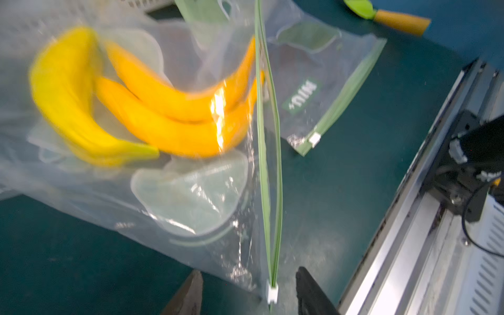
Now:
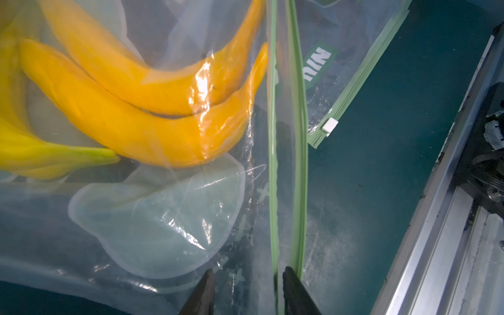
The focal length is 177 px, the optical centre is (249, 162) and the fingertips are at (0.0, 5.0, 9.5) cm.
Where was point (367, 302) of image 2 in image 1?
[343, 277]
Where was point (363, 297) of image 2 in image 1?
[340, 274]
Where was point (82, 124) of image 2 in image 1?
[137, 130]
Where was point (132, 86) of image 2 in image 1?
[169, 105]
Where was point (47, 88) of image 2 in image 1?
[114, 108]
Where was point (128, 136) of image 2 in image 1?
[169, 136]
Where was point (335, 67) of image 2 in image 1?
[320, 96]
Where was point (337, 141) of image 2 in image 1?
[322, 152]
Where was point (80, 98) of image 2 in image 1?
[136, 113]
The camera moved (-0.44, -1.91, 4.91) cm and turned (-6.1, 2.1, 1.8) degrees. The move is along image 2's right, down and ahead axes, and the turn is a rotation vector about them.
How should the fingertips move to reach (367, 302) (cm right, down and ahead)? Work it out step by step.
In image 1: (343, 277)
Lens distortion: small
Corrected for the turn = (343, 277) rotated by (6.1, -2.1, -1.8) degrees = (333, 247)
Shift in y = 247 - 302 = -55 px
Pixels from centre = 247 - 162 = 85 px
Depth = (focal length * move down - pixels from centre * move ahead) / shift = (177 * (-1.91) - 85 * 4.91) / (-55) = (-338.07 - 417.35) / (-55) = -755.42 / (-55) = 13.7 cm
Right of the camera ~ 9.2 cm
Down from the camera ~ 10.1 cm
Offset = (right, down, depth) - fingertips = (9.2, 10.1, 13.7) - (0.0, 5.0, 9.5) = (9.2, 5.1, 4.2) cm
If I closed now, would that point be between the fingertips? no
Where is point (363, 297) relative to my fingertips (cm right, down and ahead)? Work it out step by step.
In image 1: (340, 274)
Lens distortion: small
Corrected for the turn = (340, 274) rotated by (6.1, -2.1, -1.8) degrees = (330, 245)
Shift in y = 245 - 297 = -52 px
Pixels from centre = 245 - 162 = 83 px
Depth = (focal length * move down - pixels from centre * move ahead) / shift = (177 * (-1.91) - 83 * 4.91) / (-52) = (-338.07 - 407.53) / (-52) = -745.6 / (-52) = 14.3 cm
Right of the camera ~ 9.3 cm
Down from the camera ~ 10.2 cm
Offset = (right, down, depth) - fingertips = (9.3, 10.2, 14.3) - (0.0, 5.0, 9.5) = (9.3, 5.2, 4.8) cm
If I closed now, would that point be between the fingertips? no
